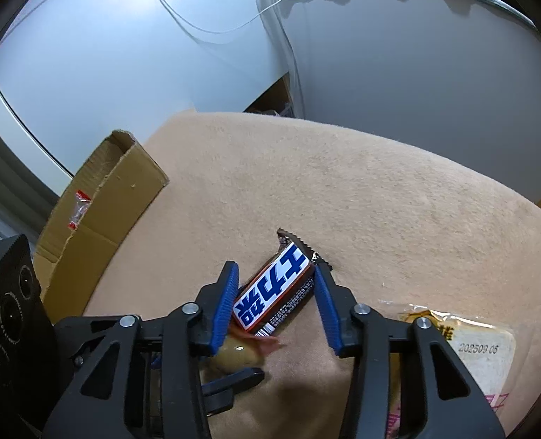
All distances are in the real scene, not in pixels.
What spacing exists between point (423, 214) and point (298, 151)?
118 mm

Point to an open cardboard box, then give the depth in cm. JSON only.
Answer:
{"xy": [107, 202], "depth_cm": 17.1}

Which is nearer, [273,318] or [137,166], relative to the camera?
[273,318]

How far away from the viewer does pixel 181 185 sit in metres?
0.214

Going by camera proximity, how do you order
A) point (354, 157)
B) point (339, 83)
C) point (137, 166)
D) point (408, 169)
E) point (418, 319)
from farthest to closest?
point (339, 83) → point (137, 166) → point (354, 157) → point (408, 169) → point (418, 319)

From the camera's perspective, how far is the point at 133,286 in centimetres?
16.8

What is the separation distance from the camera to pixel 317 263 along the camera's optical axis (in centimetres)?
11.7

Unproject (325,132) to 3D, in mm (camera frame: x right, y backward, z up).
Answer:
(52, -188, 82)

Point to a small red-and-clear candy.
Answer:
(78, 209)

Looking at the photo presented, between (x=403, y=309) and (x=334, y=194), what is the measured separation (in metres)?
0.095

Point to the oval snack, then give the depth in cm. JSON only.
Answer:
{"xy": [237, 356], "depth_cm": 9.8}

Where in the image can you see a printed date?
(482, 347)

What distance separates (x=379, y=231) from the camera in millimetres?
130

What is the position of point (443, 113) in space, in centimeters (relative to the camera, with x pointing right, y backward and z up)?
(44.8, -37.2, 27.2)

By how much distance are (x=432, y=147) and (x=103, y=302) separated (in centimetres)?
78.8

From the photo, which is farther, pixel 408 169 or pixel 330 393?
pixel 408 169

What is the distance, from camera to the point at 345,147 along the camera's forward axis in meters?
0.172

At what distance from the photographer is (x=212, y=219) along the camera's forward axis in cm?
17.7

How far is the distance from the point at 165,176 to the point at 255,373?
215 millimetres

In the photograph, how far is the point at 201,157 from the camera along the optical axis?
0.226 meters

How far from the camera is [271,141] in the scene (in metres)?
0.202

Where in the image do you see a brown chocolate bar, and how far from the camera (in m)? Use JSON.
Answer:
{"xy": [276, 293], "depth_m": 0.112}
